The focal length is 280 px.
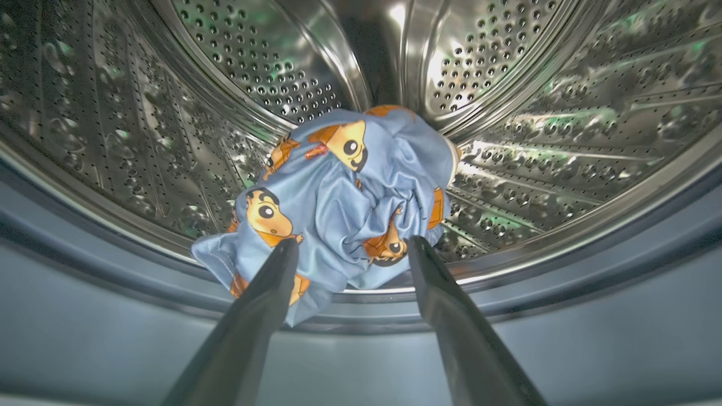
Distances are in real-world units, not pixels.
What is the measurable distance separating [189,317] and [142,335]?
2.5 centimetres

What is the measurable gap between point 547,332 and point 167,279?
0.716 feet

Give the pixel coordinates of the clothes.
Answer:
(343, 203)

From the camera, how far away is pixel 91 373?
0.361 ft

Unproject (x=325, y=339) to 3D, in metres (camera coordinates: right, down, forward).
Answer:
(-0.022, 0.093, 0.178)

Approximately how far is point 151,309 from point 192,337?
27 millimetres

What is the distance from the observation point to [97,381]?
110mm

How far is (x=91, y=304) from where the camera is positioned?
0.124 m

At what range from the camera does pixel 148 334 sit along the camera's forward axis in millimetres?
137

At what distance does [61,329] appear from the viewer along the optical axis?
0.361 ft

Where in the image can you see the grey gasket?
(564, 315)

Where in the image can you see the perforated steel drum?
(508,168)

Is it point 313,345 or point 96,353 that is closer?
point 96,353

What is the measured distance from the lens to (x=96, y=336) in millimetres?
119

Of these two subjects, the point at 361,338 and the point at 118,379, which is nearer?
the point at 118,379

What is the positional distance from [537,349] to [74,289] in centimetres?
23.3

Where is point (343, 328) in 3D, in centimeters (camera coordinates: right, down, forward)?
(-1.0, 8.9, 18.4)

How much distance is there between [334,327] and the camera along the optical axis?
184mm

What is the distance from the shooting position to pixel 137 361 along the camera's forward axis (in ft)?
0.414
